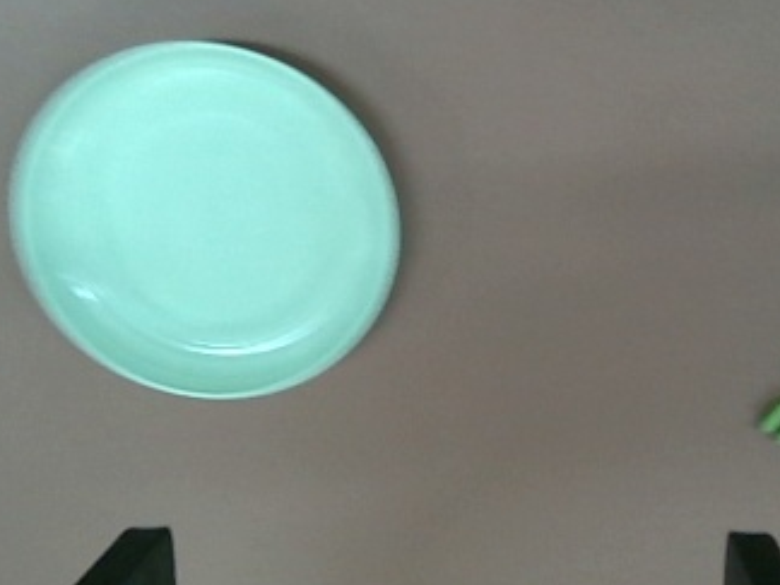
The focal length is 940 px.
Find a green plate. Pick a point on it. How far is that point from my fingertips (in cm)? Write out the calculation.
Where the fingertips would meet: pixel (449, 584), depth ≈ 16.4 cm
Green plate: pixel (203, 210), depth ≈ 51.9 cm
Ahead = object depth − fingertip depth = 51.9 − 16.4 = 35.5 cm
Right of the fingertips ≈ -16.0 cm
Down from the fingertips ≈ -7.4 cm
Distance = √(ahead² + right² + down²) = √(35.5² + (-16.0)² + (-7.4)²) = 39.6 cm
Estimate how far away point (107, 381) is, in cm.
55.0
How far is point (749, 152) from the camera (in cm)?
53.4
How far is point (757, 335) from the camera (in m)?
0.568
